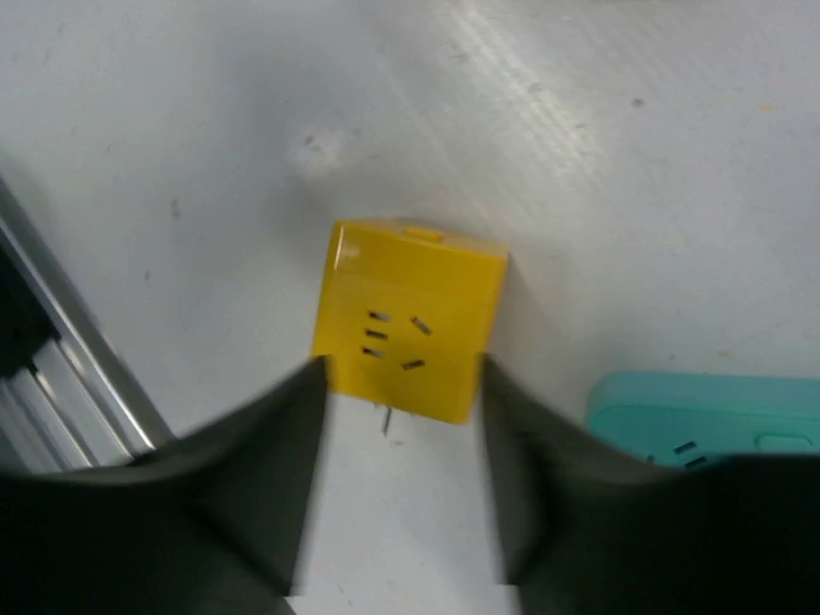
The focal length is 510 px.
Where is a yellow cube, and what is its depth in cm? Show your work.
Position in the image: (411, 294)
Opposite edges: (385, 404), (424, 228)
Size in the image = √((424 − 385)² + (404 − 228)²) = 180 px
Real size ≈ 6.0 cm
Distance = focal length × real size ÷ size in the image = 510 × 6.0 ÷ 180 = 17.0 cm
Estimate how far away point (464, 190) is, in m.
0.216
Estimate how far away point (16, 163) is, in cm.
28.9
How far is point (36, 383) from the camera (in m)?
0.304
